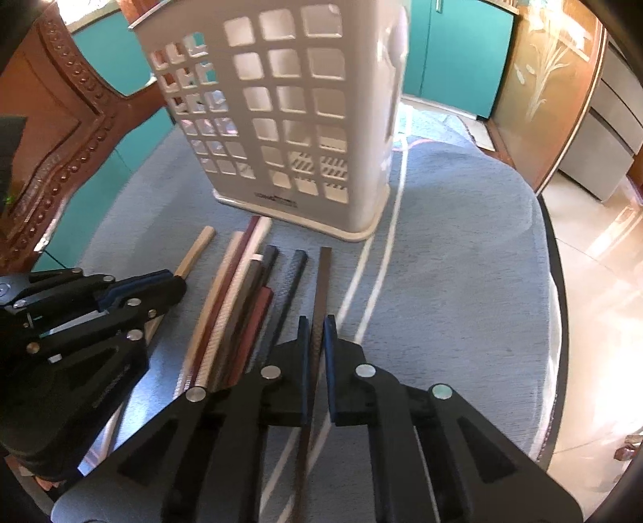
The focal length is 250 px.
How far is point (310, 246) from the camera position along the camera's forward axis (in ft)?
0.553

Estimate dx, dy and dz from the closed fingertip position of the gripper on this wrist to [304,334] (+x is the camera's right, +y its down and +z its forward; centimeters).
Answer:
(-0.7, -0.4, -2.1)

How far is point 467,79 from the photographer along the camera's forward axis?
857mm

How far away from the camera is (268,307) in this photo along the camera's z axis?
0.149m

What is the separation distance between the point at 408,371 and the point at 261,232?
0.133 m

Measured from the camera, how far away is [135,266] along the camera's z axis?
0.169 meters

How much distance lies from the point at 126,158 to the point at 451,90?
152.6 centimetres

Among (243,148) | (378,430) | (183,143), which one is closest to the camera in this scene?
(378,430)

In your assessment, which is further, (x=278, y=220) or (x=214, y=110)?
(x=278, y=220)

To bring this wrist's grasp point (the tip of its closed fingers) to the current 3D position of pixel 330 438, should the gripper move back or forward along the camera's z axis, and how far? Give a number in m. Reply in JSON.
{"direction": "back", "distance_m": 0.020}

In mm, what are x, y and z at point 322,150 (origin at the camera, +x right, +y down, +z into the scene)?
(3, -56, 114)

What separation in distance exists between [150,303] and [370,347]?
128 mm

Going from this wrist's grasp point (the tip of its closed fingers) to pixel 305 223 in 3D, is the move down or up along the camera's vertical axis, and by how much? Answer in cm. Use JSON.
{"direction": "up", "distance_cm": 6.4}

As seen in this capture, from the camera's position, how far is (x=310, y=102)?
0.299 feet

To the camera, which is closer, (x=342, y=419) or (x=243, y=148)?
(x=342, y=419)

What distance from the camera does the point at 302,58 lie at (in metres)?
0.071

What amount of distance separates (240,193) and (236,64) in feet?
0.352

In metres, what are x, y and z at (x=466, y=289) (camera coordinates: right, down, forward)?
(0.098, 0.018, 0.142)

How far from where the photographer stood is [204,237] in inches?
6.79

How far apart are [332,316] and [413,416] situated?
77mm

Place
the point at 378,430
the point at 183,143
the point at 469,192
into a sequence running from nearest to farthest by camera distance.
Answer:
the point at 378,430 → the point at 469,192 → the point at 183,143

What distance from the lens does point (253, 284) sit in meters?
0.154

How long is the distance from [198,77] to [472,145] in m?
0.240

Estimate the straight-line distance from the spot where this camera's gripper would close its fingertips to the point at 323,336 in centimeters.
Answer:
0.6

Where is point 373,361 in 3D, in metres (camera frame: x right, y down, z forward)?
(0.031, 0.055, 0.129)

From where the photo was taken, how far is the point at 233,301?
0.488ft

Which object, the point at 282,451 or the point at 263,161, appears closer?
the point at 282,451
